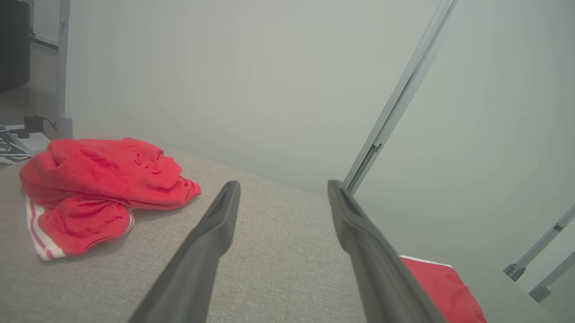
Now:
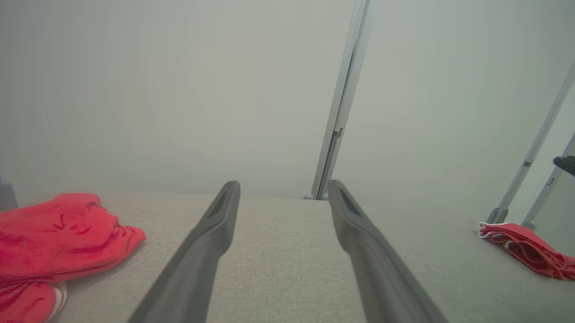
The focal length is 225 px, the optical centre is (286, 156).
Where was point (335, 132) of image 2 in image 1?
[373, 146]
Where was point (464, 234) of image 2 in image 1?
[481, 276]
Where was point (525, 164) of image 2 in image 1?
[556, 227]
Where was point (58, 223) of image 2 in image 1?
[136, 160]
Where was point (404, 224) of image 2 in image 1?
[425, 250]
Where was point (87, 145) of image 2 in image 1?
[148, 101]
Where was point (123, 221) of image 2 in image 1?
[182, 174]
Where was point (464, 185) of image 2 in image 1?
[487, 232]
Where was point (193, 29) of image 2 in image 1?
[269, 19]
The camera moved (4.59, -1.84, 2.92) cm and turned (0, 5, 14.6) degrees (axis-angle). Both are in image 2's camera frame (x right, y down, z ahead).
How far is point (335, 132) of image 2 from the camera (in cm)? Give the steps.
Same point in image 1: (373, 146)
Lens distortion: small
Corrected for the turn = (373, 146) rotated by (0, -5, -14.6) degrees = (346, 128)
Disparity in x = 346 − 335 = 11 px
Pixels from centre = 346 − 286 = 60 px
Depth = (focal length × move right − pixels from centre × move ahead) ÷ disparity = (225 × 4.59 − 60 × 2.92) ÷ 11 = (1032.75 − 175.2) ÷ 11 = 857.55 ÷ 11 = 78.0 cm
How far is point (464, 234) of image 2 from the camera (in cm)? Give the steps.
Same point in image 1: (481, 276)
Lens distortion: too large to triangulate
Estimated depth ≈ 47.5 cm
